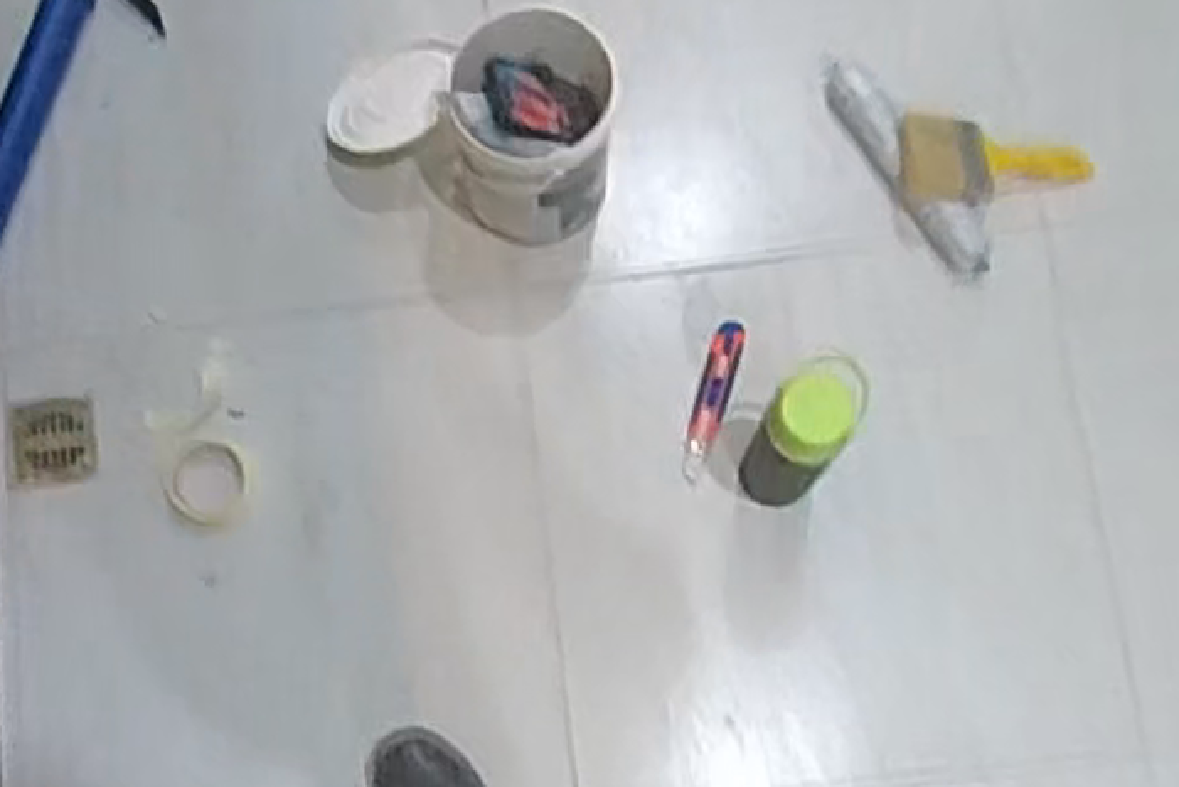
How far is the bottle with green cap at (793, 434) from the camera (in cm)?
129.6
